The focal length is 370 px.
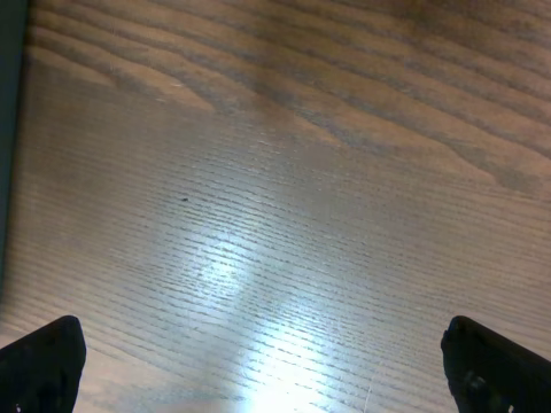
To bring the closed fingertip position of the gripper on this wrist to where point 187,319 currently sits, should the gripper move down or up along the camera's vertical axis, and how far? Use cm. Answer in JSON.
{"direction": "down", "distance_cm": 4.0}

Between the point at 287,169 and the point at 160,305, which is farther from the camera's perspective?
the point at 160,305

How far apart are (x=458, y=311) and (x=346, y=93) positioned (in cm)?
14.5

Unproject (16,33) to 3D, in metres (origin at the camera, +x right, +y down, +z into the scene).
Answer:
(-0.144, -0.096, 0.200)

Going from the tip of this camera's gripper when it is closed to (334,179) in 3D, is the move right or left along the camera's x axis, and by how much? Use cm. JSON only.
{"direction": "right", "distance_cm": 3.8}

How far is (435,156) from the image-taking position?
0.207 m

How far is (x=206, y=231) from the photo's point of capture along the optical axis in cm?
22.6

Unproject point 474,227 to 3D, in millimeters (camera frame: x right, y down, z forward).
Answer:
(112, 12, 214)

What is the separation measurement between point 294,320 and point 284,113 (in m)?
0.127

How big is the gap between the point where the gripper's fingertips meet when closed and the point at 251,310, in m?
0.145

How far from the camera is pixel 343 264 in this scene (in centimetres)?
22.5

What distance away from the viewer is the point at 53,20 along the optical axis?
20.5cm

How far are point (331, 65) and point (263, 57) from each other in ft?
0.120

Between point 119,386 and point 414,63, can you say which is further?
point 119,386

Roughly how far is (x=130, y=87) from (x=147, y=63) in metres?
0.017

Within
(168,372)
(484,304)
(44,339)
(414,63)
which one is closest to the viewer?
(44,339)

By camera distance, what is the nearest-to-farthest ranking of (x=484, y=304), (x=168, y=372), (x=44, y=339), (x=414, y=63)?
(x=44, y=339) → (x=414, y=63) → (x=484, y=304) → (x=168, y=372)

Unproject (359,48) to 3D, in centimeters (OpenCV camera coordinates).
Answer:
(4.4, -8.3, 19.7)

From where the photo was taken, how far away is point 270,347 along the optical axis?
0.241 m

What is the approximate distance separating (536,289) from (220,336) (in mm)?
192

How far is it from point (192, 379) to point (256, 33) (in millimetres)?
222

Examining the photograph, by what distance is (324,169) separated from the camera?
0.213 meters

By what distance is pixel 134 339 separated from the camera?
24.7cm

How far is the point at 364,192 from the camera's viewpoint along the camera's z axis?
0.214 metres

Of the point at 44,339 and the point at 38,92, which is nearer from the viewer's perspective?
the point at 44,339

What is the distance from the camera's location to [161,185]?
22.1 cm

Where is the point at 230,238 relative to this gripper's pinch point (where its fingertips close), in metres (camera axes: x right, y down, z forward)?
(-0.023, -0.015, 0.131)
